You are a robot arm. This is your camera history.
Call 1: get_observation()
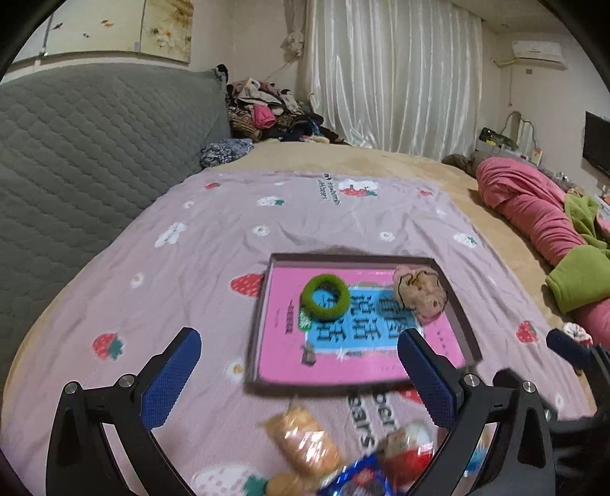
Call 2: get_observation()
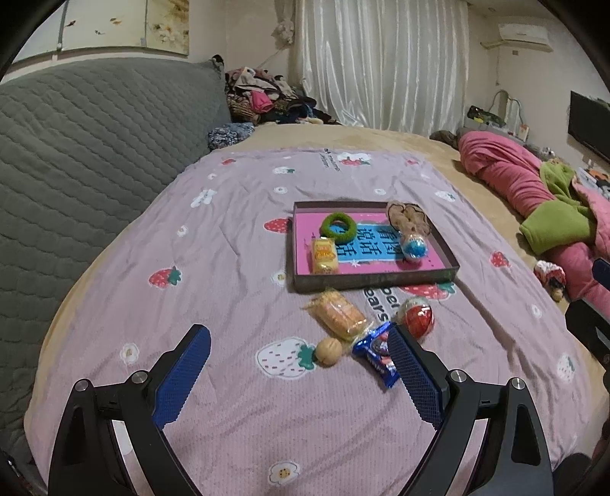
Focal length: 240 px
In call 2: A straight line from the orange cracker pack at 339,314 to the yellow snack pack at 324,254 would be 0.119 metres long.
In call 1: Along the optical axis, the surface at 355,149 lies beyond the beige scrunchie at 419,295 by 0.992 metres.
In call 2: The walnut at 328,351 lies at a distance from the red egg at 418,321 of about 0.120 metres.
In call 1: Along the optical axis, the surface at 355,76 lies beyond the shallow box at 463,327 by 1.500 metres.
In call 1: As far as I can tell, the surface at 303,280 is 0.392 metres from the camera.
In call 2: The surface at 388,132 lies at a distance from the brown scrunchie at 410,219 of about 1.278 metres.
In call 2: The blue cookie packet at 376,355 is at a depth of 0.258 metres.
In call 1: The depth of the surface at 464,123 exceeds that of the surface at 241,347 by 1.736 metres.
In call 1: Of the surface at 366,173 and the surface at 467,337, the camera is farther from the surface at 366,173.
